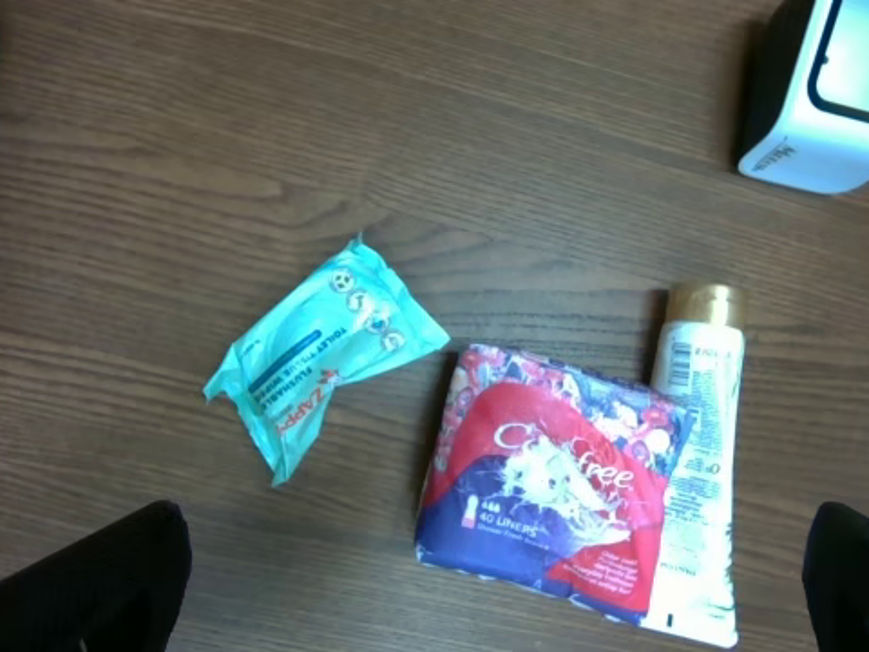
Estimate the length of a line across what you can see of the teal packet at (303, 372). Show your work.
Actual size ≈ 12.1 cm
Endpoints: (245, 422), (405, 286)
Apparent size = sqrt((405 - 245)^2 + (422 - 286)^2) = 210 px
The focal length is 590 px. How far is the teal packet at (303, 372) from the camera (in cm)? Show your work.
Distance = focal length * actual size / apparent size = 590 * 12.1 / 210 = 34.0 cm
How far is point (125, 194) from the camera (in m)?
0.343
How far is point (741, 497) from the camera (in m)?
0.387
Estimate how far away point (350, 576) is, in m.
0.345
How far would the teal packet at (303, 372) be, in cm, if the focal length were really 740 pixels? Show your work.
Distance = focal length * actual size / apparent size = 740 * 12.1 / 210 = 42.6 cm
